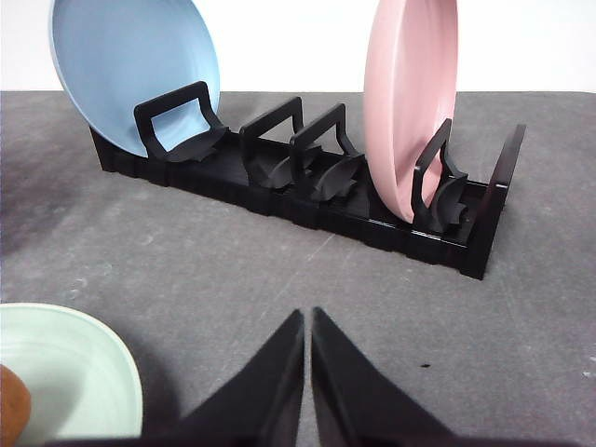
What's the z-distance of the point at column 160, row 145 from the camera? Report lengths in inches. 17.0 inches, roughly.
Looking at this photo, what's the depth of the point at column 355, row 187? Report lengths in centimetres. It's about 41.6 centimetres away.
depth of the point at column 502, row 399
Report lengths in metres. Roughly 0.231 metres from the viewpoint.
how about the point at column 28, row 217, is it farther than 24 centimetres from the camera Yes
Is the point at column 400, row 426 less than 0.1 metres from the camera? Yes
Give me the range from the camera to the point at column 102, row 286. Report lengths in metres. The point at column 102, row 286 sits about 0.310 metres away.
